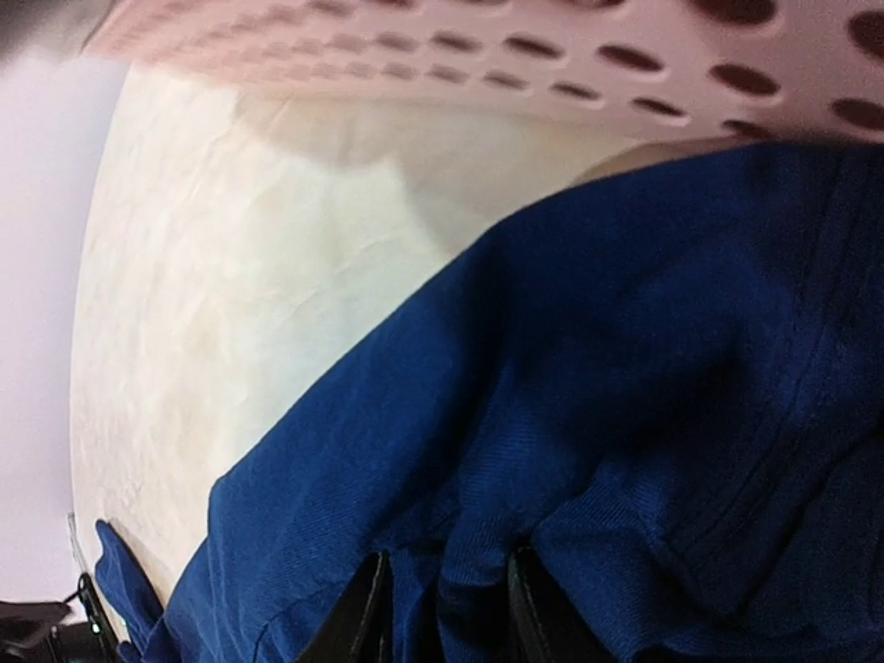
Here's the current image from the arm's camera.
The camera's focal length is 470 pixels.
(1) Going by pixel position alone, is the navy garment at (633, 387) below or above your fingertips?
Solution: The navy garment at (633, 387) appears above the fingertips in the photo.
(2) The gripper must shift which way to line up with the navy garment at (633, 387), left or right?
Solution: Right, that's it.
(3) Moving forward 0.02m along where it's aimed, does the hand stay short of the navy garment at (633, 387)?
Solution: No
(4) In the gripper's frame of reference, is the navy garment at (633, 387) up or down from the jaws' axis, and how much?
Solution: It's 0.043m up.
